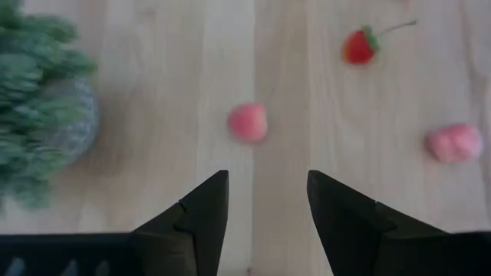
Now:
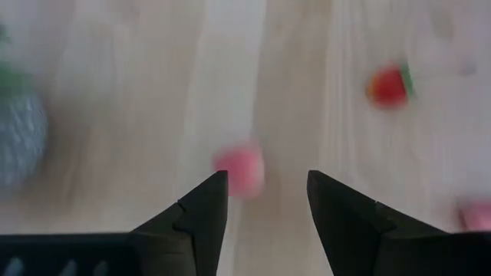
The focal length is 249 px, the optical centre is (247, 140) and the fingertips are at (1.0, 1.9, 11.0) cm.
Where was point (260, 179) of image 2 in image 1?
[264, 126]
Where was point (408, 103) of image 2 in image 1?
[378, 59]
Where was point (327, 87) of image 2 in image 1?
[310, 55]
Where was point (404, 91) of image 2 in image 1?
[372, 52]
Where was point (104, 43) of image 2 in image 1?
[131, 40]
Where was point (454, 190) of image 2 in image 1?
[422, 125]
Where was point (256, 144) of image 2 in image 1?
[259, 103]
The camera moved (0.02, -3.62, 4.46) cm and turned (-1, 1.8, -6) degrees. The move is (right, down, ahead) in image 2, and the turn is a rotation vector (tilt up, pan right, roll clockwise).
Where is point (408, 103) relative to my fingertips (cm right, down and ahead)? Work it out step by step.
In image 1: (378, 59)
Lens distortion: small
With the camera's turn undone = (378, 59) rotated by (1, -1.8, 6) degrees = (377, 69)
Shift in y = 69 - 103 = -34 px
Pixels from centre = 69 - 140 = -71 px
Depth = (focal length · move down - pixels from centre · move ahead) / shift = (249 · (-3.62) - (-71) · 4.46) / (-34) = (-901.38 - (-316.66)) / (-34) = -584.72 / (-34) = 17.2 cm
Right of the camera = (x - centre x) · depth / focal length = (408 - 247) · 17.2 / 249 = 11.1 cm
Down from the camera = (y - centre y) · depth / focal length = (103 - 140) · 17.2 / 249 = -2.6 cm
From the fingertips = (right, down, depth) - fingertips = (11.1, -2.6, 17.2) - (1.0, 1.9, 11.0) = (10.1, -4.5, 6.2) cm
If I closed now, would that point be between the fingertips? no
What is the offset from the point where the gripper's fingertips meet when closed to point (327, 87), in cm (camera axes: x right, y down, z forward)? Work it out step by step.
In image 1: (310, 55)
Lens distortion: small
With the camera's turn undone = (310, 55) rotated by (1, -1.8, 6) degrees = (311, 57)
Shift in y = 57 - 87 = -30 px
Pixels from centre = 57 - 140 = -83 px
Depth = (focal length · move down - pixels from centre · move ahead) / shift = (249 · (-3.62) - (-83) · 4.46) / (-30) = (-901.38 - (-370.18)) / (-30) = -531.2 / (-30) = 17.7 cm
Right of the camera = (x - centre x) · depth / focal length = (327 - 247) · 17.7 / 249 = 5.7 cm
Down from the camera = (y - centre y) · depth / focal length = (87 - 140) · 17.7 / 249 = -3.8 cm
From the fingertips = (right, down, depth) - fingertips = (5.7, -3.8, 17.7) - (1.0, 1.9, 11.0) = (4.7, -5.7, 6.7) cm
If I closed now, would that point be between the fingertips? no
